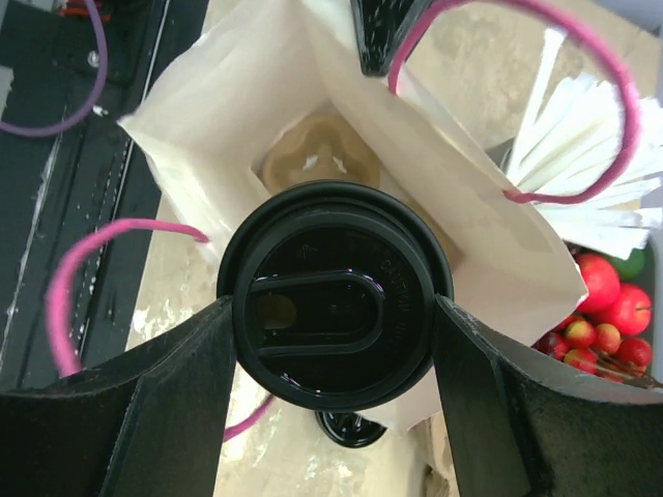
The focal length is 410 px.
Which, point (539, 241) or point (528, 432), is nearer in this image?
point (528, 432)

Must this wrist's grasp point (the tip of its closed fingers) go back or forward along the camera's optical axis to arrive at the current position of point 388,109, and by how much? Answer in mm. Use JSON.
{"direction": "forward", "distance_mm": 76}

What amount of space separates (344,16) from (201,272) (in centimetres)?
32.2

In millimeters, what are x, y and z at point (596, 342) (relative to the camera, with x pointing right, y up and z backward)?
(346, -118, -544)

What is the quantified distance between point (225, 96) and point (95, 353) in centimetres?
31.4

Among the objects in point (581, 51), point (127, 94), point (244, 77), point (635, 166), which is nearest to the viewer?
point (244, 77)

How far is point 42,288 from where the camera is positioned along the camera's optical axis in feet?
1.284

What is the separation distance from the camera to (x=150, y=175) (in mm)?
430

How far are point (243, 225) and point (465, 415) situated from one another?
91 millimetres

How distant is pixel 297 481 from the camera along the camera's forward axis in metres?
0.471

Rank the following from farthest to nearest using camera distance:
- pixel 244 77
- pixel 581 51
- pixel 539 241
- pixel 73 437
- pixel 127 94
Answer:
1. pixel 581 51
2. pixel 127 94
3. pixel 244 77
4. pixel 539 241
5. pixel 73 437

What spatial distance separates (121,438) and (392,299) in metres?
0.093

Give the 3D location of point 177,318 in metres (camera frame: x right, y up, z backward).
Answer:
(-0.173, -0.068, -0.434)

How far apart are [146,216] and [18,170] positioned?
4.71 inches

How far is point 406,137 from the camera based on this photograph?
24.4 centimetres

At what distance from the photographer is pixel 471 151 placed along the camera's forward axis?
0.622 ft

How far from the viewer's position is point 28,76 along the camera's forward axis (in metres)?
0.388

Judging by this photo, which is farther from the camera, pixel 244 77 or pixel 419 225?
pixel 244 77

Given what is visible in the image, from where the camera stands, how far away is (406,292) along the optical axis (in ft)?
0.452

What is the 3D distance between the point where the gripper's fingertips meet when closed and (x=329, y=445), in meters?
0.396

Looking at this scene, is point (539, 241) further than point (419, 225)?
Yes

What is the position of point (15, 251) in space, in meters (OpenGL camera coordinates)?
(-0.309, 0.004, -0.382)

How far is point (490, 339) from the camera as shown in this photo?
0.327 ft

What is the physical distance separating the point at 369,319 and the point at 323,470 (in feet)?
1.363

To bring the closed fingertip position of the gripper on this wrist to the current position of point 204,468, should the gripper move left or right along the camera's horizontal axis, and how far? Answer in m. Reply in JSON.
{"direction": "left", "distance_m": 0.032}

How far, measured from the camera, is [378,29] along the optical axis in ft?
0.585

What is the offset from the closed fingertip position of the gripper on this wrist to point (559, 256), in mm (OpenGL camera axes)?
(110, 17, -51)
